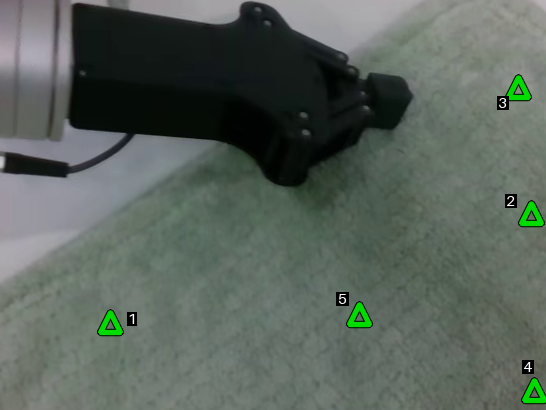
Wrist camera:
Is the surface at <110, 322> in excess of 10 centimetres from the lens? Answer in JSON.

{"estimate": true}

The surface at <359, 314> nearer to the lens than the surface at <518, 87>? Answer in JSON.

{"estimate": true}

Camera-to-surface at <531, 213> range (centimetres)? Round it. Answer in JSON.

{"estimate_cm": 25}

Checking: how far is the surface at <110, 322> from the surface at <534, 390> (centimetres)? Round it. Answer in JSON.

{"estimate_cm": 16}

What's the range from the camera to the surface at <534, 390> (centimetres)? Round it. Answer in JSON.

{"estimate_cm": 22}

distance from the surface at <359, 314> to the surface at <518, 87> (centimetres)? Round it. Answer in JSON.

{"estimate_cm": 13}

